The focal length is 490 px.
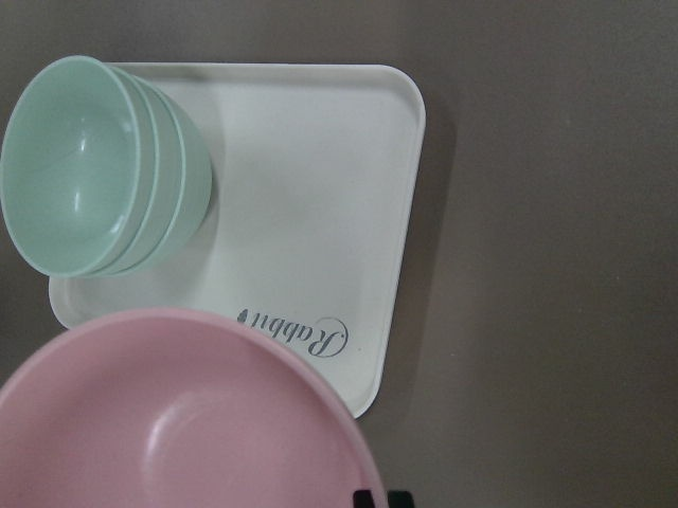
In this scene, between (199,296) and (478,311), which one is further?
(199,296)

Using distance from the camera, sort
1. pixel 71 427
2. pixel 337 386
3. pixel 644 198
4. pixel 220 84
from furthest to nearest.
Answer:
pixel 220 84
pixel 337 386
pixel 644 198
pixel 71 427

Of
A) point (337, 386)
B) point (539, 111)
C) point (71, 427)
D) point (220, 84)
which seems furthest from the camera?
point (220, 84)

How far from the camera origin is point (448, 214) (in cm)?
28.7

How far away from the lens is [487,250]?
27.7cm

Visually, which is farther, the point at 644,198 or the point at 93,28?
the point at 93,28

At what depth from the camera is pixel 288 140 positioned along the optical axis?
1.092 feet

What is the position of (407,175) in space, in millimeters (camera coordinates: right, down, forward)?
(40, -47, 296)

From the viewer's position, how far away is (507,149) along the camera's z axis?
27.3cm

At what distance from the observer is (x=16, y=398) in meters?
0.172

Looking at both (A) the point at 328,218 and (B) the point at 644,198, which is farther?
(A) the point at 328,218

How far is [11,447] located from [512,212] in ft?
0.827

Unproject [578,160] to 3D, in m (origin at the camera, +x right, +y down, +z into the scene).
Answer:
(0.126, -0.049, 0.258)

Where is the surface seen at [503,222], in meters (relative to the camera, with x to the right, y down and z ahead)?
(0.091, -0.017, 0.274)

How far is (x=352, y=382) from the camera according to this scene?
0.308m

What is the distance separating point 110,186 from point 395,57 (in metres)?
0.216

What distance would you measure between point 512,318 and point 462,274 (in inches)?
1.42

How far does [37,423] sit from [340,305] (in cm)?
17.6

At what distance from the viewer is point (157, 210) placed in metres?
0.285

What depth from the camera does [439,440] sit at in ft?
0.938

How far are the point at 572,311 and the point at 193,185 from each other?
0.232 metres

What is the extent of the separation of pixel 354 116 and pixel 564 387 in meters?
0.200

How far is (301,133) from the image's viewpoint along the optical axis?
0.328 m
